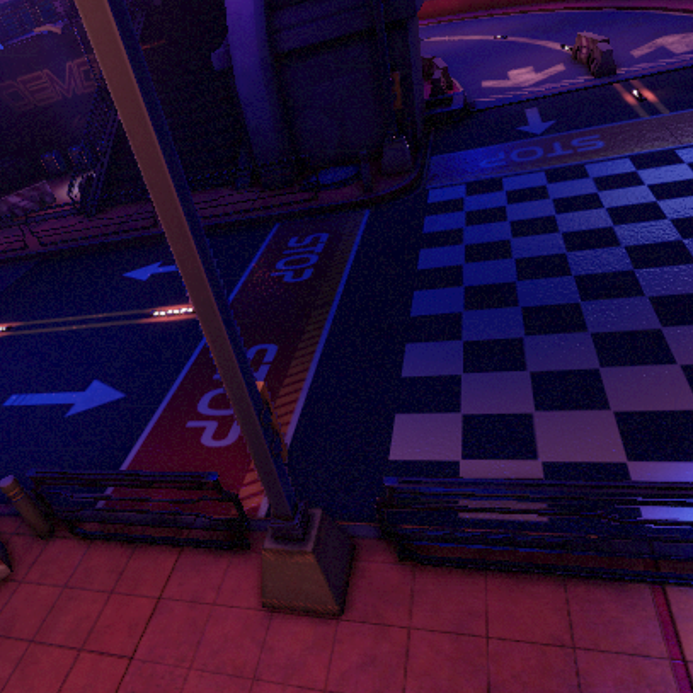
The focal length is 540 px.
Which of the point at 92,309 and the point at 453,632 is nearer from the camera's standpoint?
the point at 453,632

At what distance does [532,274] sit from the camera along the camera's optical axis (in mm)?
10701

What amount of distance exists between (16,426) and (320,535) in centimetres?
742

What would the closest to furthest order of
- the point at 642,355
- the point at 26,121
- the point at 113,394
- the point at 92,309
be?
the point at 642,355 < the point at 113,394 < the point at 92,309 < the point at 26,121

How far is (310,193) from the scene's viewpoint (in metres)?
16.8

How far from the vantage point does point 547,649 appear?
4821 millimetres

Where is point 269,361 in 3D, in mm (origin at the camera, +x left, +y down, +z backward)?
(1438, 307, -9851)

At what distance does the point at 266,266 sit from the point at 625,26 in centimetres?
2288

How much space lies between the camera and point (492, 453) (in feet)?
23.4

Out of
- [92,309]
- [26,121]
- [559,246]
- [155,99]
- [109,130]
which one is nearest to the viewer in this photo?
[155,99]

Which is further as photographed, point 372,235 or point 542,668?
point 372,235

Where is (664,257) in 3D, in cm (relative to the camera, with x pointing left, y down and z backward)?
(-533, -143, -1034)

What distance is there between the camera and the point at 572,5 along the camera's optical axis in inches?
1361

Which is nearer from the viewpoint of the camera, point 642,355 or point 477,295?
point 642,355

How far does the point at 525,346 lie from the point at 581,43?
19746 mm

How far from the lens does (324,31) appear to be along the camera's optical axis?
16.4 m

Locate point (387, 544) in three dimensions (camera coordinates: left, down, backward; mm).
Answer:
(-430, 2205, -5967)

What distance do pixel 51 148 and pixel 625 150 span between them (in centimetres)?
2793

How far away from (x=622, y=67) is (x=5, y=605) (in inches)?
957

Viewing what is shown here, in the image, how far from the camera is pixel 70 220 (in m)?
20.5

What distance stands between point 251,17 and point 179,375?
11.4 meters

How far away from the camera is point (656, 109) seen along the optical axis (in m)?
16.9

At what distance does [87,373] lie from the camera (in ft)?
35.2
